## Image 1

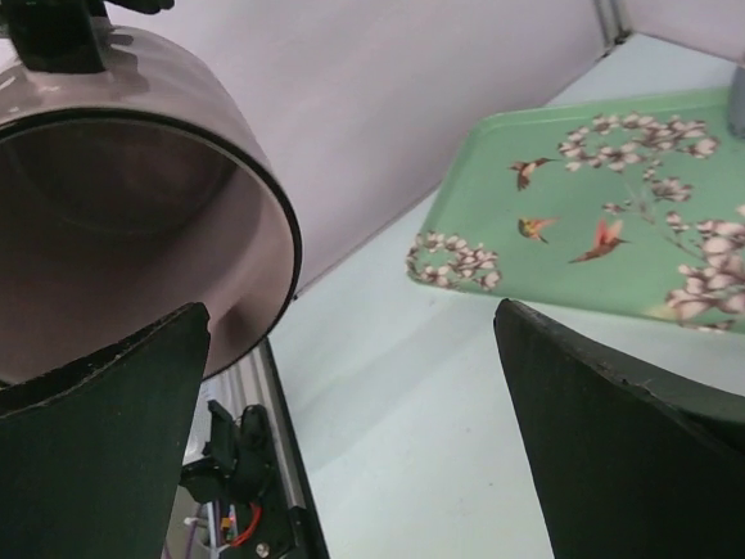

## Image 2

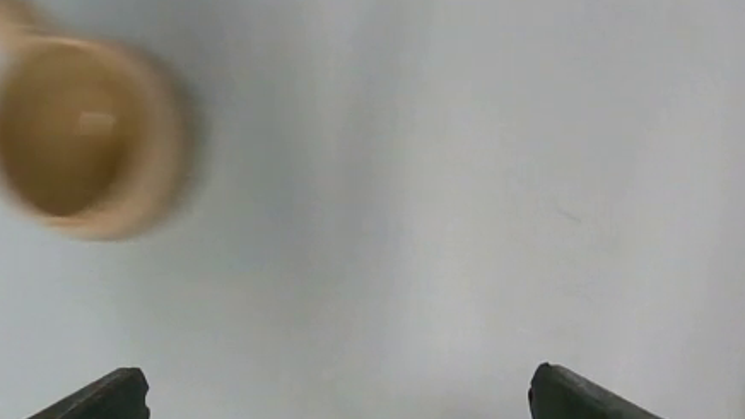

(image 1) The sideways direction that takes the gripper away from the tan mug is right.
